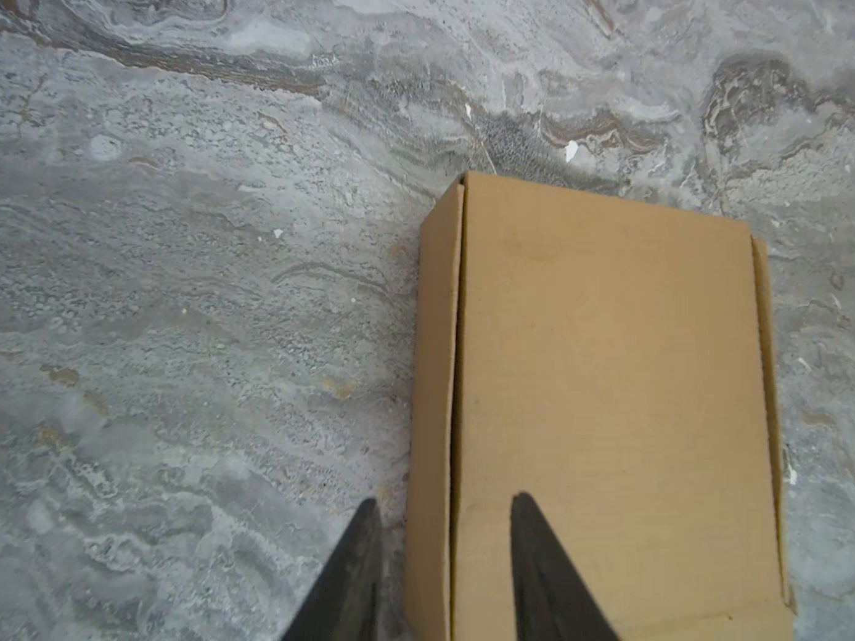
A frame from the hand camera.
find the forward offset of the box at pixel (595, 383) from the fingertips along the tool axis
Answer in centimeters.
6.2 centimeters
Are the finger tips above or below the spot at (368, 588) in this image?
above
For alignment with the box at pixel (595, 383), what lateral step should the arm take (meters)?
0.058 meters right
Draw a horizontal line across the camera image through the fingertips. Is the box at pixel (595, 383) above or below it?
above
